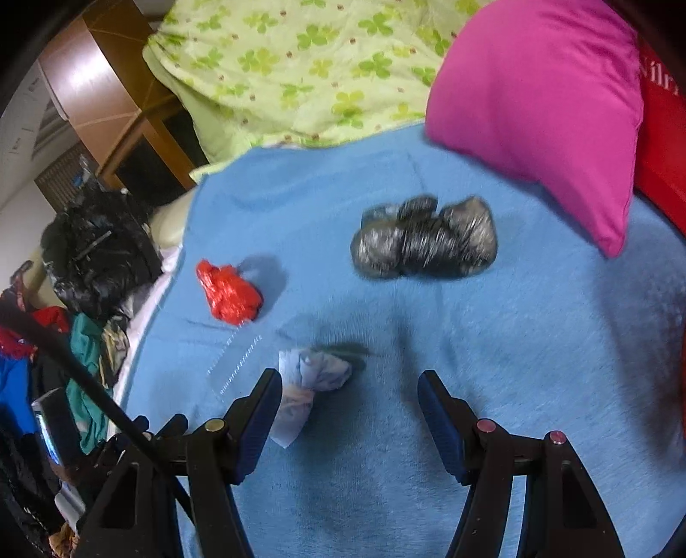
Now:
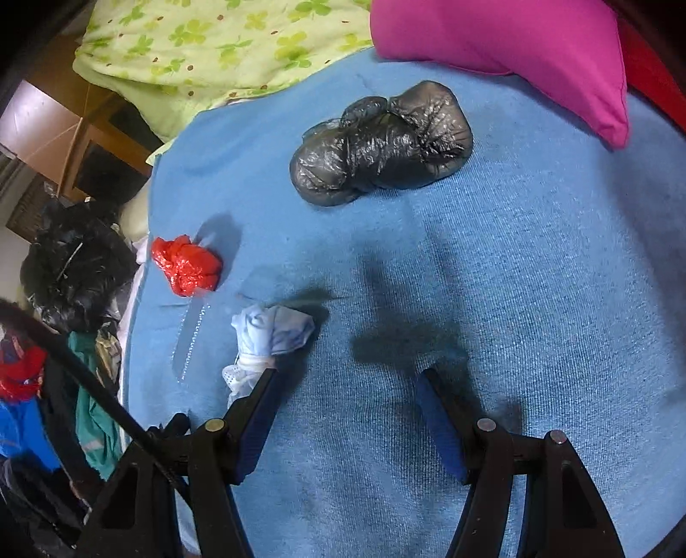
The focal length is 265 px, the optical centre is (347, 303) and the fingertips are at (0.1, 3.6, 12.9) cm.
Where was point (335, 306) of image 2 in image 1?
[371, 361]
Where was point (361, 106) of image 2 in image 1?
[417, 203]
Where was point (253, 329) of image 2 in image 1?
[304, 366]
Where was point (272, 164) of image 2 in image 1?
[325, 223]
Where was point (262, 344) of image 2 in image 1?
[308, 380]
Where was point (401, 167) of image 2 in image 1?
[442, 264]
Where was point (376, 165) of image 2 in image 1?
[424, 259]
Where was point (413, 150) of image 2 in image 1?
[453, 253]
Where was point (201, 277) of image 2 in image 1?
[244, 308]
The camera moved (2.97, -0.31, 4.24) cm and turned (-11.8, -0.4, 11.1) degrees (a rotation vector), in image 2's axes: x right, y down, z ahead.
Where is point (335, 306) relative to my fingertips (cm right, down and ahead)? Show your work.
Same point in image 1: (371, 361)
Lens distortion: small
With the camera's turn undone = (371, 361) rotated by (11.8, 0.4, -11.1) degrees = (378, 300)
Shift in x = 378 - 335 = 43 px
Pixels from centre = 378 - 347 = 31 px
Depth = (focal length · move right - pixels from centre · move ahead) / shift = (265 · 2.97 - 31 · 4.24) / 43 = (787.05 - 131.44) / 43 = 655.61 / 43 = 15.2 cm
Right of the camera = (x - centre x) · depth / focal length = (335 - 347) · 15.2 / 265 = -0.7 cm
Down from the camera = (y - centre y) · depth / focal length = (306 - 303) · 15.2 / 265 = 0.2 cm
Offset = (right, down, depth) - fingertips = (-0.7, 0.2, 15.2) - (0.1, 3.6, 12.9) = (-0.8, -3.4, 2.3) cm
Between the fingers? no
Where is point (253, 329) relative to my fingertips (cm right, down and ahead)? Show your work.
Same point in image 1: (304, 366)
Lens distortion: small
With the camera's turn undone = (304, 366) rotated by (11.8, 0.4, -11.1) degrees = (314, 317)
Shift in x = 314 - 253 = 61 px
Pixels from centre = 314 - 347 = -33 px
Depth = (focal length · move right - pixels from centre · move ahead) / shift = (265 · 2.97 - (-33) · 4.24) / 61 = (787.05 - (-139.92)) / 61 = 926.97 / 61 = 15.2 cm
Right of the camera ≈ -5.7 cm
Down from the camera ≈ 1.6 cm
Offset = (right, down, depth) - fingertips = (-5.7, 1.6, 15.2) - (0.1, 3.6, 12.9) = (-5.8, -2.0, 2.3) cm
Between the fingers? no
